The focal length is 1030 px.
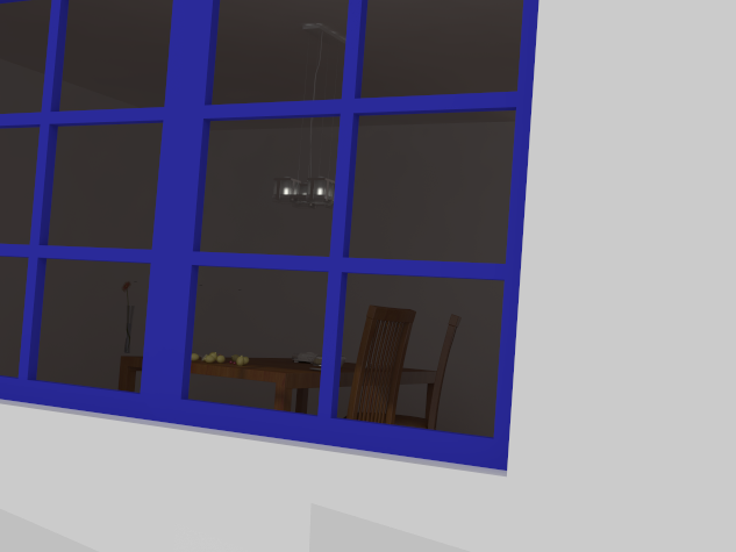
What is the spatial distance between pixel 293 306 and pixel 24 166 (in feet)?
7.79

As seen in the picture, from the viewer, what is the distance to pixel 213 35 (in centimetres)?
236

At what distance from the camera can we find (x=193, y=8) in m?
2.38

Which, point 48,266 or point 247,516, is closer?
point 247,516

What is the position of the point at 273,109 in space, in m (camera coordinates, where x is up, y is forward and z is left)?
(0.37, 2.26, 0.21)

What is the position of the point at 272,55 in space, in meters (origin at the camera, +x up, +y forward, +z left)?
(1.29, 5.98, 0.56)

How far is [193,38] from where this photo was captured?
2373 mm

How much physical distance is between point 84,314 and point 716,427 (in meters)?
6.13

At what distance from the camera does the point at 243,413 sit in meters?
2.24

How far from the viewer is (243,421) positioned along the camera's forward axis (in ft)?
7.34

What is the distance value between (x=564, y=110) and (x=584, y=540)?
0.77 metres

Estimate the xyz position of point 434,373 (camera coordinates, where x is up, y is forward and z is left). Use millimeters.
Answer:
(-560, 5946, -377)

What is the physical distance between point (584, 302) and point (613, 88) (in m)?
0.38

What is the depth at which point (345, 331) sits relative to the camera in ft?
25.8

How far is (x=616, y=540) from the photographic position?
180 cm

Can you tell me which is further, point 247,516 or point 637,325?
point 247,516

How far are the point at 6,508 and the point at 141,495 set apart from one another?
404mm

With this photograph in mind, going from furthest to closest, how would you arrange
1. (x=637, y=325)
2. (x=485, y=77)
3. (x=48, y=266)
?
(x=48, y=266), (x=485, y=77), (x=637, y=325)

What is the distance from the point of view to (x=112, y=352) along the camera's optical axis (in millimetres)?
7594

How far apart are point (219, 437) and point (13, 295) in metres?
4.94

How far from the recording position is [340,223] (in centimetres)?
217

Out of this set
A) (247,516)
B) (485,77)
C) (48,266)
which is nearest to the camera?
(247,516)

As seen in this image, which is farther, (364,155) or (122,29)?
(364,155)
